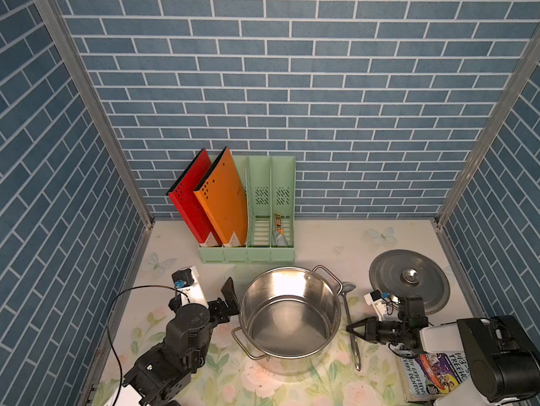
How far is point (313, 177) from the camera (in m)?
1.112
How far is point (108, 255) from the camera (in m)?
0.995
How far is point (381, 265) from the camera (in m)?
1.083
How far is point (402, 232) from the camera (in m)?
1.211
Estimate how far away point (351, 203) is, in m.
1.204
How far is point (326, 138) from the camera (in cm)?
99.6
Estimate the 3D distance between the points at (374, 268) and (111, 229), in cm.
89.3
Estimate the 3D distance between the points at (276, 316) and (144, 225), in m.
0.693
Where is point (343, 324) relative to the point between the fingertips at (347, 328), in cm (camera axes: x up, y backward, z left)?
0.2, -2.9, 0.7
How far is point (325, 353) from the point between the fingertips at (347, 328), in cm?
10.9
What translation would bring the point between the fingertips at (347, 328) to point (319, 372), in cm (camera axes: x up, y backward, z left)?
-10.5, 6.1, 8.9
